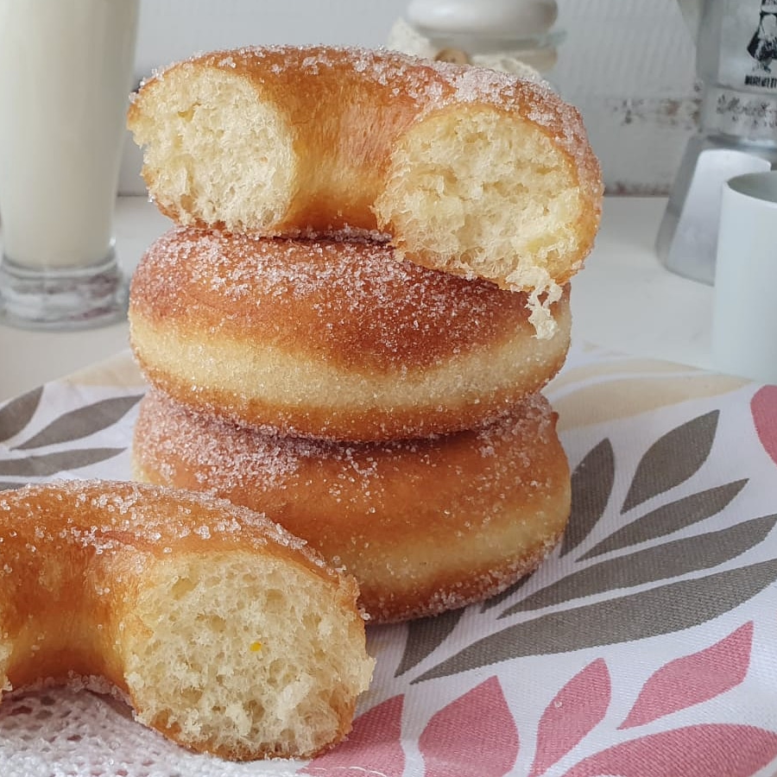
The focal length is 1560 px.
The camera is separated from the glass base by 0.499 m.
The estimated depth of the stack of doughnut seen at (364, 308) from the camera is 0.292 m.
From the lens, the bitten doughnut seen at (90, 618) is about 0.277 m away.
